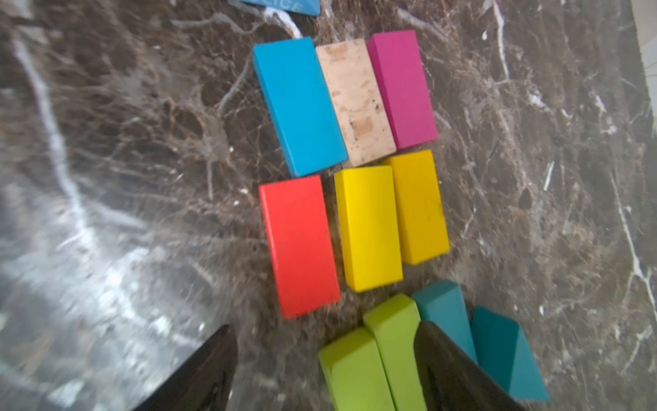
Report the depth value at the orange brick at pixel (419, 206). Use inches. 5 in
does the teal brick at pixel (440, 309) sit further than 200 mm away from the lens no
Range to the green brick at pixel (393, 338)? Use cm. 13 cm
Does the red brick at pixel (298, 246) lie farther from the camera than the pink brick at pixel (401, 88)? no
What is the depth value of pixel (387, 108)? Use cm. 13 cm
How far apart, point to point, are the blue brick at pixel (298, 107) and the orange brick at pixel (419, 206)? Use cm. 8 cm
